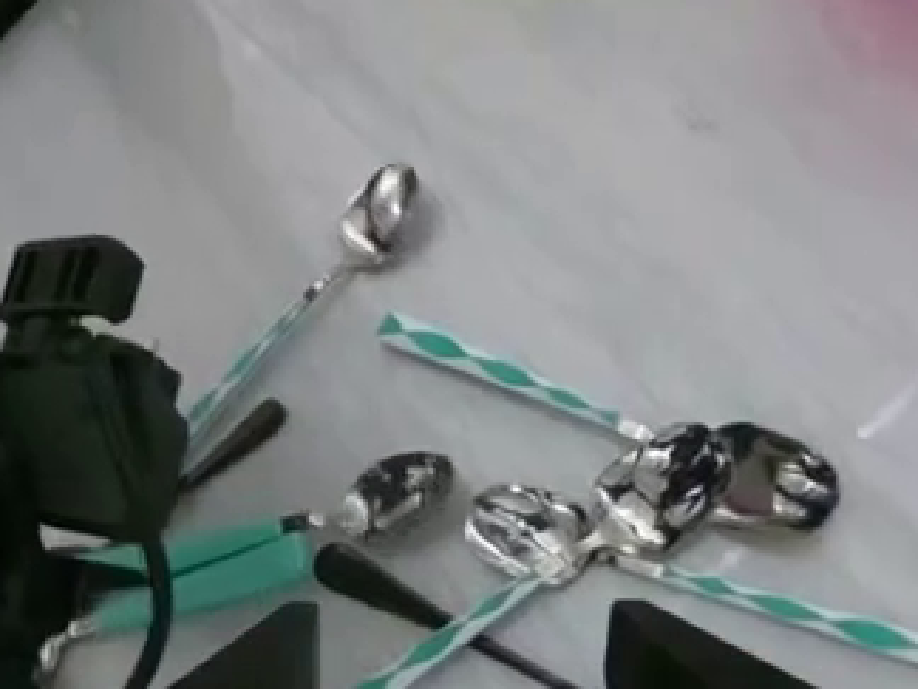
Query: Is the teal handle @ 409,335 beyond where the jaws end up after a 10 centimetres advance along their pointing direction? Return a boolean.
Result: True
Query: Gripper pointing at the teal handle @ 409,335 with under 1 centimetre of offset from its axis? Return a boolean.
Result: False
